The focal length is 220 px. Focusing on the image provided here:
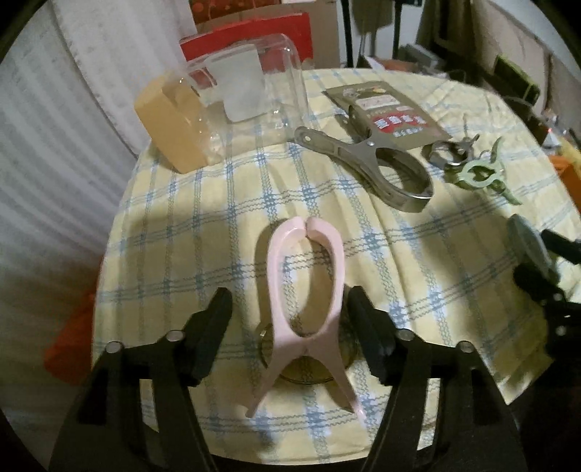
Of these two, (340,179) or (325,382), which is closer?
(325,382)

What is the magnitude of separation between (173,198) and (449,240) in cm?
20.1

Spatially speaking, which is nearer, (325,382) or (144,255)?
(325,382)

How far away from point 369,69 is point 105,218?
50.4 cm

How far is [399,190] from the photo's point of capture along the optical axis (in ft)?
0.422

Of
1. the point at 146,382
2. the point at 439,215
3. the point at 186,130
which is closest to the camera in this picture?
the point at 146,382

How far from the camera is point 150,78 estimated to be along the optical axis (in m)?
0.248

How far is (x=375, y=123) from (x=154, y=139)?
198 mm

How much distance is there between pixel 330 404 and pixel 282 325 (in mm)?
51

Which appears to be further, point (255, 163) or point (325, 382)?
point (255, 163)

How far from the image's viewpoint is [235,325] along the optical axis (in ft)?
0.357

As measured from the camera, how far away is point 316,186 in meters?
0.147

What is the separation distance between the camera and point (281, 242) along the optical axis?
0.406ft

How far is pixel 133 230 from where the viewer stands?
135 millimetres

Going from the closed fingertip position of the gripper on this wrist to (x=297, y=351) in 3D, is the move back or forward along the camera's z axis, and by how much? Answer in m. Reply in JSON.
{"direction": "back", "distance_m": 0.035}

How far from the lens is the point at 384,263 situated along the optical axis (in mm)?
124

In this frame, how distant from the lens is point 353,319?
0.097 m

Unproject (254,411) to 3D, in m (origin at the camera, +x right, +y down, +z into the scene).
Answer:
(-0.017, 0.091, 0.087)

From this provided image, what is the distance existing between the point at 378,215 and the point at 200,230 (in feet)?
0.377

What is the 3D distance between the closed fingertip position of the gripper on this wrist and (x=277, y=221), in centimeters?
4.3

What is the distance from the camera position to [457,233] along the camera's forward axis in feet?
0.438

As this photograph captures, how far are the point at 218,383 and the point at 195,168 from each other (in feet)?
0.483

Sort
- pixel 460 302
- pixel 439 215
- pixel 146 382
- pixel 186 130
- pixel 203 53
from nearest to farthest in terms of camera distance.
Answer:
pixel 146 382 < pixel 460 302 < pixel 439 215 < pixel 186 130 < pixel 203 53

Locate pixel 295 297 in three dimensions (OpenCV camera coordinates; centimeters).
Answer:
(0.3, 3.4, 11.6)

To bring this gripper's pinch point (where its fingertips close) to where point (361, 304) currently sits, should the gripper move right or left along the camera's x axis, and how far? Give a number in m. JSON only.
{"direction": "right", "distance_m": 0.033}

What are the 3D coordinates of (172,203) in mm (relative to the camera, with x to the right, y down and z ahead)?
(-82, -22, 143)

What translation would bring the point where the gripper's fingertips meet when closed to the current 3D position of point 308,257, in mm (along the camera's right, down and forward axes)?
(12, -21, -5)
